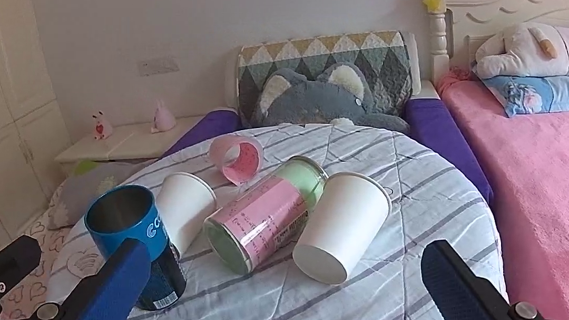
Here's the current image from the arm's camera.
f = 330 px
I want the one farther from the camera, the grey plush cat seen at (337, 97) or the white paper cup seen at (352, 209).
The grey plush cat
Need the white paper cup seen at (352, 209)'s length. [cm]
10.2 cm
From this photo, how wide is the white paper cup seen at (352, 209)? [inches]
2.2 in
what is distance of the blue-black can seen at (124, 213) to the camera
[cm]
25.6 cm
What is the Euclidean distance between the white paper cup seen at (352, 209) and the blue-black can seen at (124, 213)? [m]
0.197 m
